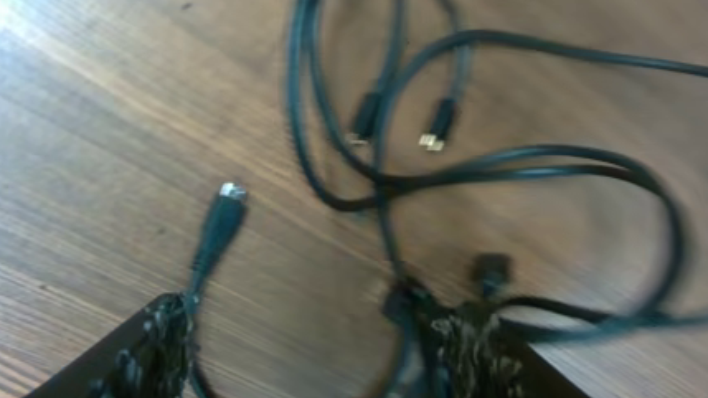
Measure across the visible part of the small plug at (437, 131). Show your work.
True size ≈ 3.0 cm
Endpoints: (428, 148), (455, 101)
Size in pixels = √((455 − 428)² + (148 − 101)²) = 54 px
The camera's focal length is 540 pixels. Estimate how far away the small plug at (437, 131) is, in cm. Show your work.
Distance from the camera = focal length × true size / size in pixels = 540 × 3.0 / 54 = 30.0 cm
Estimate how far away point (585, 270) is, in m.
0.319
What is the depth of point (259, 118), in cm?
26.5
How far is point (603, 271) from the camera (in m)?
0.322
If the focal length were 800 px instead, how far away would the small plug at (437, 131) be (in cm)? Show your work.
Distance from the camera = focal length × true size / size in pixels = 800 × 3.0 / 54 = 44.4 cm
